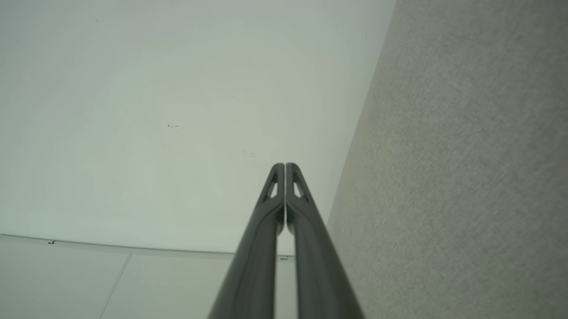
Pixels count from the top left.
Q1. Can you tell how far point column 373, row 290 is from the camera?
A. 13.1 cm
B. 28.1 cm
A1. B

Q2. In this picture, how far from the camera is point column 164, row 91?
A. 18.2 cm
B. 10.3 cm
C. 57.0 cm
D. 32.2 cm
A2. C

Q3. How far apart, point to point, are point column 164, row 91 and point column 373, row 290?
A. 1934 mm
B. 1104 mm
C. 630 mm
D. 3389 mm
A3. C

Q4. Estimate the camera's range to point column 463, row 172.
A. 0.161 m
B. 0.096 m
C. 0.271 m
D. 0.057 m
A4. A

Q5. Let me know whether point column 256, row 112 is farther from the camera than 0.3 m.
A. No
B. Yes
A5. B

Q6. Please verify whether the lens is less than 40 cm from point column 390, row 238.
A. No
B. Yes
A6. B

